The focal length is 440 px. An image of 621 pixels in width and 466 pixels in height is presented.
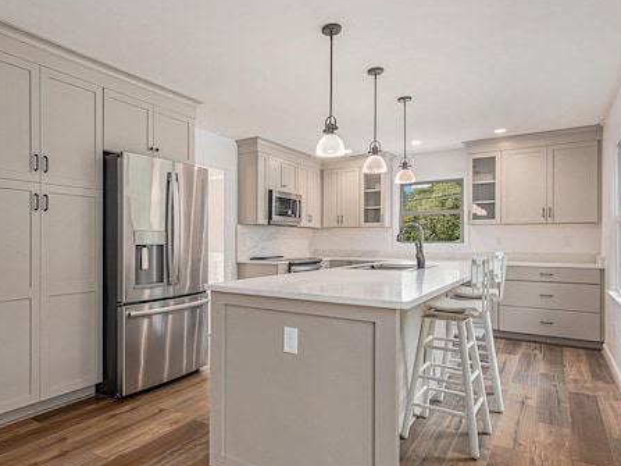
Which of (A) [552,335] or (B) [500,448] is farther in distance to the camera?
(A) [552,335]

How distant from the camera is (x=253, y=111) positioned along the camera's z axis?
4.36 metres

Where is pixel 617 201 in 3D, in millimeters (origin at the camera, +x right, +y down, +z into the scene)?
(2720, -279, 4300)

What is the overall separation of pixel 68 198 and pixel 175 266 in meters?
0.95

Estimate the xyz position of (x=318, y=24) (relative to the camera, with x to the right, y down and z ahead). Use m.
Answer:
(0.04, -1.23, 2.67)

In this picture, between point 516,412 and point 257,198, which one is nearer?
point 516,412

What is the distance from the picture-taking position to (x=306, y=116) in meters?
4.57

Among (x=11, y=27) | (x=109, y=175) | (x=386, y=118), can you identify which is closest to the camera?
(x=11, y=27)

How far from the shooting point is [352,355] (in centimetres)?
184

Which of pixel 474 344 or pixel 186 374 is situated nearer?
pixel 474 344

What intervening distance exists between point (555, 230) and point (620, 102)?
7.01ft

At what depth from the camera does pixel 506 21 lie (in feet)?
9.07

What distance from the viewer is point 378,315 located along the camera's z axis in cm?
178

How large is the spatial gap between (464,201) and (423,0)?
4.17 m

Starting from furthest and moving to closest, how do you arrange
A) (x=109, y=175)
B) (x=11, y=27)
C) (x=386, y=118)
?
(x=386, y=118) → (x=109, y=175) → (x=11, y=27)

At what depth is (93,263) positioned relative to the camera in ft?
10.00

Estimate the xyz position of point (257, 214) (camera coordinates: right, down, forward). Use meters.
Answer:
(-0.67, -0.22, 5.44)

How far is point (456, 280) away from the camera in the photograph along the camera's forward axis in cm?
281

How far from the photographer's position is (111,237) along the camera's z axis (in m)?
3.08

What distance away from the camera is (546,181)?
18.2ft

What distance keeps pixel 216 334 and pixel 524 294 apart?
4276mm

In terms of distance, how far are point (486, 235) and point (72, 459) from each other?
5465 mm

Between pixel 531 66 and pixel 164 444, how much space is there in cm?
359
